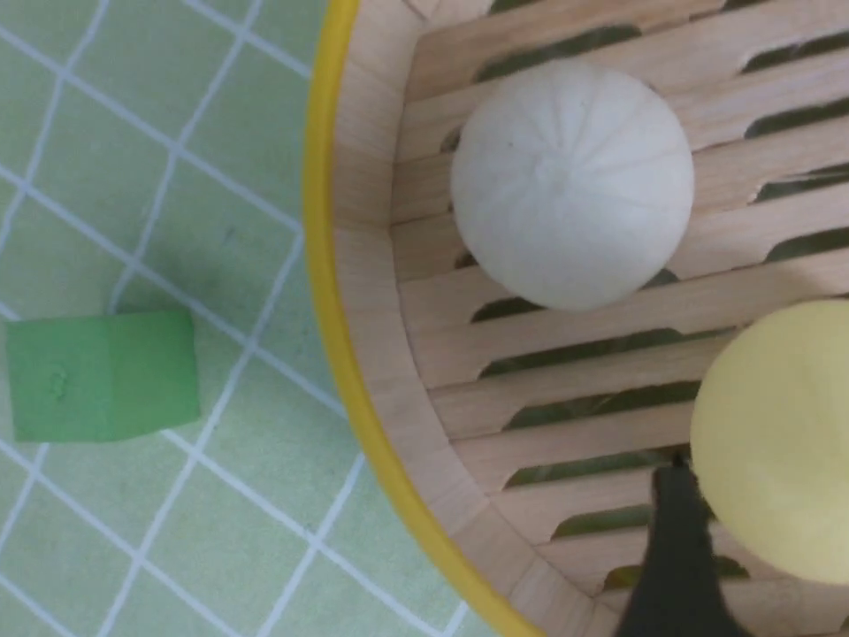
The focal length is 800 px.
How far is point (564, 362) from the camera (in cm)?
19.8
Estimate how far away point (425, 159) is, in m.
0.202
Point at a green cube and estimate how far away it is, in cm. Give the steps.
Pixel: (100, 368)
Opposite edges: (98, 317), (107, 440)
Apparent size = sqrt((107 - 98)^2 + (440 - 317)^2) = 123 px
True size: about 3.4 cm
Depth = focal length * true size / apparent size = 800 * 3.4 / 123 = 22.1 cm
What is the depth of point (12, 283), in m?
0.266
